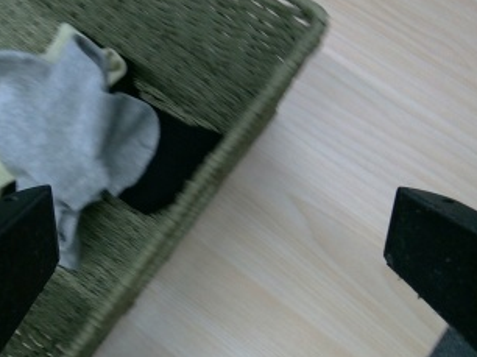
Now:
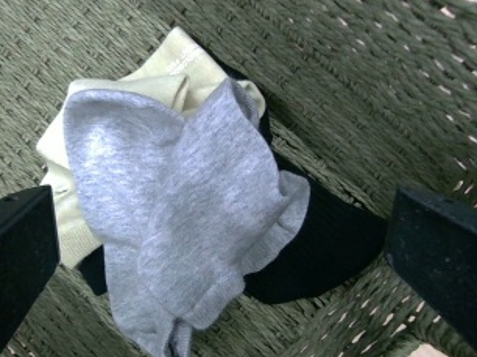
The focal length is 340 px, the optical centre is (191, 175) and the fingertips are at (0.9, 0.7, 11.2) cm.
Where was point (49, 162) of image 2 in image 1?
out of view
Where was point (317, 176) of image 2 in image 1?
[177, 118]
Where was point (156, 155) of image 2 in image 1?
[44, 99]
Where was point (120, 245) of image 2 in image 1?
[27, 175]
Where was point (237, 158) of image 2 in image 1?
[82, 80]
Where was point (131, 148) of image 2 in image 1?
[26, 96]
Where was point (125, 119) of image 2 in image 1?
[20, 77]
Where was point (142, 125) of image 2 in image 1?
[32, 78]
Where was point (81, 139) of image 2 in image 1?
out of view
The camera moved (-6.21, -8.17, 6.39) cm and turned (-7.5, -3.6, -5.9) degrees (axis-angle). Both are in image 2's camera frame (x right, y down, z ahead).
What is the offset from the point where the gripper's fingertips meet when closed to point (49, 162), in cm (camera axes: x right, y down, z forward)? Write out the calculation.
Match in image 1: out of view, so can't triangulate
Estimated depth ≈ 20.3 cm
Right of the camera = (x − centre x) × depth ÷ focal length = (49 − 191) × 20.3 ÷ 340 = -8.5 cm
Down from the camera = (y − centre y) × depth ÷ focal length = (162 − 175) × 20.3 ÷ 340 = -0.8 cm
Offset = (right, down, depth) − fingertips = (-8.5, -0.8, 20.3) − (0.9, 0.7, 11.2) = (-9.4, -1.5, 9.1) cm
Would closing now pinch that exact spot? no
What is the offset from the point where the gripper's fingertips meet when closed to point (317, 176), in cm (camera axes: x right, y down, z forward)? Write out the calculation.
Match in image 1: (177, 118)
Lens distortion: small
Corrected for the turn = (177, 118) rotated by (7.5, 3.6, 5.9) degrees = (207, 71)
Shift in x = 207 − 317 = -110 px
Pixels from centre = 207 − 191 = 16 px
Depth = (focal length × move right − pixels from centre × move ahead) ÷ shift = (340 × (-6.21) − 16 × 6.39) ÷ (-110) = (-2111.4 − 102.24) ÷ (-110) = -2213.64 ÷ (-110) = 20.1 cm
Right of the camera = (x − centre x) × depth ÷ focal length = (317 − 191) × 20.1 ÷ 340 = 7.4 cm
Down from the camera = (y − centre y) × depth ÷ focal length = (176 − 175) × 20.1 ÷ 340 = 0.1 cm
Offset = (right, down, depth) − fingertips = (7.4, 0.1, 20.1) − (0.9, 0.7, 11.2) = (6.5, -0.6, 8.9) cm
Would closing now pinch that exact spot? no
